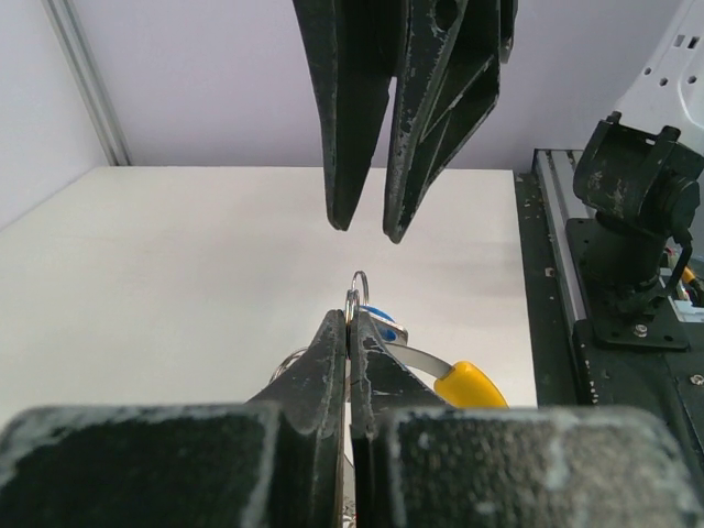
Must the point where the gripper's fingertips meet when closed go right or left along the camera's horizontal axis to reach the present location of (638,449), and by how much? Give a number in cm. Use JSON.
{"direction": "right", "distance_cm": 2.0}

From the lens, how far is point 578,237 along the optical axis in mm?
495

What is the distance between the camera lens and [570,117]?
26.69 inches

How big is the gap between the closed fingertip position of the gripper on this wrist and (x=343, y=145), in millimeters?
67

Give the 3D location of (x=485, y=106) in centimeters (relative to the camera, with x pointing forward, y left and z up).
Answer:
(19.3, -5.5, 6.5)

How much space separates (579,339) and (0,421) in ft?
1.59

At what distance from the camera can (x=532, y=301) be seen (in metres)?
0.45

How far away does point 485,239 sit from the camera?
54.0 cm

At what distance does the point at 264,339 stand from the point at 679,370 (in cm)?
34.2

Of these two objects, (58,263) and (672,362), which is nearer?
(672,362)

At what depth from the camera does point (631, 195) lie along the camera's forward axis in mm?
358

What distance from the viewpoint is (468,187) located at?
2.122ft

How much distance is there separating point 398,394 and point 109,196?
29.63 inches

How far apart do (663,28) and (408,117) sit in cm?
62.8

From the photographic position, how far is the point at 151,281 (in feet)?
1.74

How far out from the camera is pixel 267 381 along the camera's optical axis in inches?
15.70

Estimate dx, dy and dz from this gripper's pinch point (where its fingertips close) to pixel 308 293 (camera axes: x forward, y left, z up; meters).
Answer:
(0.340, 0.044, -0.011)

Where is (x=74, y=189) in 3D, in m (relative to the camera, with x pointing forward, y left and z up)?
(0.754, 0.441, 0.118)

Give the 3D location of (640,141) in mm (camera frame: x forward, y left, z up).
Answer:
(357, -220, 94)

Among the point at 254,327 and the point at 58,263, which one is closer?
the point at 254,327

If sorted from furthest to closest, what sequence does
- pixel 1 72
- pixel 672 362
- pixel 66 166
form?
pixel 66 166 → pixel 1 72 → pixel 672 362

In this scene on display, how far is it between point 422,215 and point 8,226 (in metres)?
0.58

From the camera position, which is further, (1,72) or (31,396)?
(1,72)

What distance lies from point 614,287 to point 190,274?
0.43m

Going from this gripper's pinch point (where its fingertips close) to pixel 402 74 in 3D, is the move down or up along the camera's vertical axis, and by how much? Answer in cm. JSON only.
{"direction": "up", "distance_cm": 8.0}

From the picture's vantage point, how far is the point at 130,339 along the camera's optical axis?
45.5cm

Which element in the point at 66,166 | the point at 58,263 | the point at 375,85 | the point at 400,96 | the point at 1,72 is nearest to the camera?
the point at 400,96
